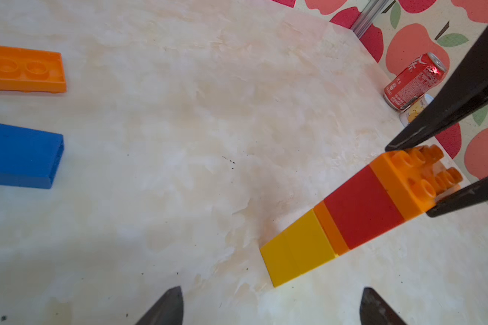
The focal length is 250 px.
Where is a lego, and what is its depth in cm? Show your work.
Pixel: (12, 156)
Edge pixels: (2, 184), (12, 126)
Size in pixels = √((12 − 2)² + (184 − 126)²) = 59 px
Physical size ≈ 3.4 cm
Depth = focal length × physical size / size in pixels = 250 × 3.4 / 59 = 14.4 cm
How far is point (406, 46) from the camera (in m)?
0.728
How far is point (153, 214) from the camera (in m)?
0.187
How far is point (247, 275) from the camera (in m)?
0.199
